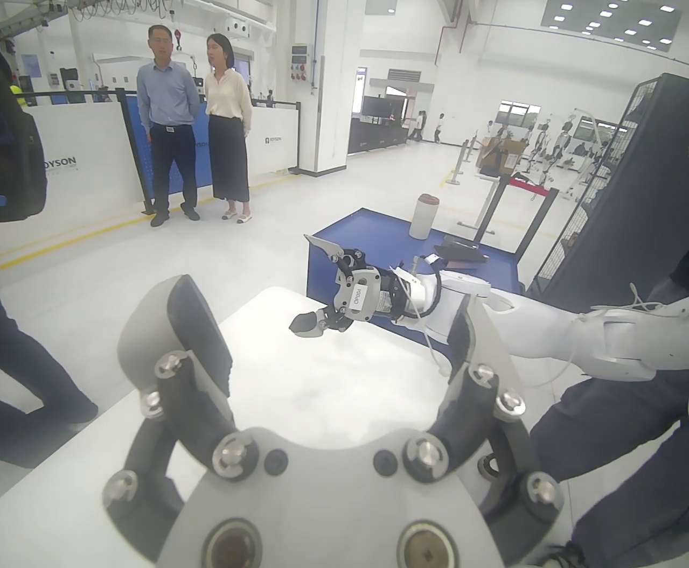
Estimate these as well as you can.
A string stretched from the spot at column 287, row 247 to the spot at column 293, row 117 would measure 299 centimeters.
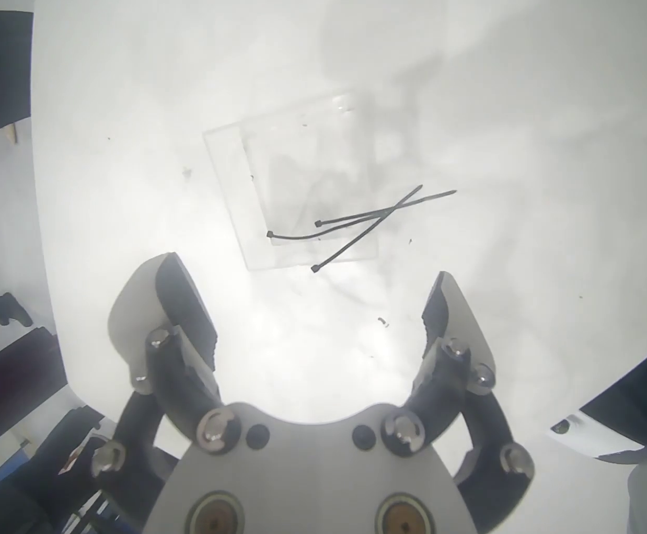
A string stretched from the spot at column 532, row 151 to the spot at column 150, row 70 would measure 27 centimeters.
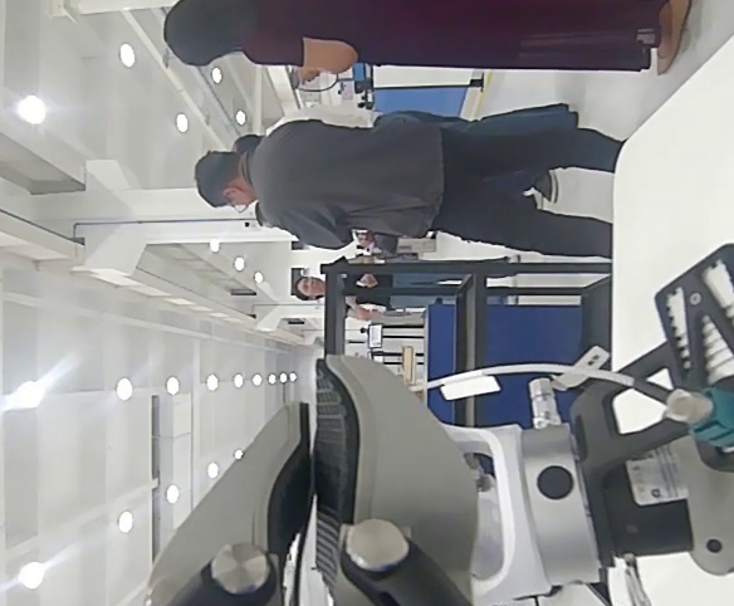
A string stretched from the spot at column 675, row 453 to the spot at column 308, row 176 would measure 176 centimeters.
